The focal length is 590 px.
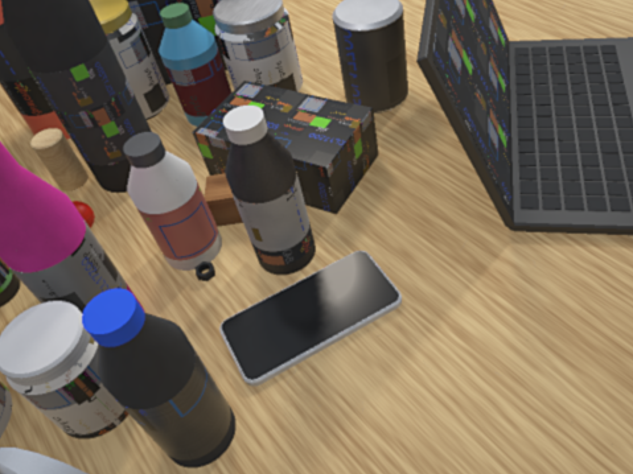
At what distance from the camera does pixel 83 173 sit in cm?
66.7

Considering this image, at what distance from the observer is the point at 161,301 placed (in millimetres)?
539

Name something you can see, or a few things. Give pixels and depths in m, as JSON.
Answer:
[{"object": "bottle", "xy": [23, 211], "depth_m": 0.400}, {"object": "laptop", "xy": [578, 119], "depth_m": 0.587}, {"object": "box", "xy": [311, 135], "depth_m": 0.562}, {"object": "cylinder", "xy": [60, 159], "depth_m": 0.635}]

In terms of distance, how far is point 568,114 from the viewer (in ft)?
1.95

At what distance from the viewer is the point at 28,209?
40.2cm

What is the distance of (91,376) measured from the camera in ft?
1.37

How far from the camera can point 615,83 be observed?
2.019 feet

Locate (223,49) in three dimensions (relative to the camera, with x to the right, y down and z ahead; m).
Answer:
(-0.103, -0.209, 0.666)

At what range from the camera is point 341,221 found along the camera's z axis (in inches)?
22.33

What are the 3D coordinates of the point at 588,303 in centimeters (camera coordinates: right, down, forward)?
(21.7, 5.3, 46.2)

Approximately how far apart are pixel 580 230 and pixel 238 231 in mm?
315

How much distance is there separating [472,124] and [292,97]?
0.696ft

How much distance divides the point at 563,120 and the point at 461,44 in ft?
0.54

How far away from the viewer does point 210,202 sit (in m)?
0.56
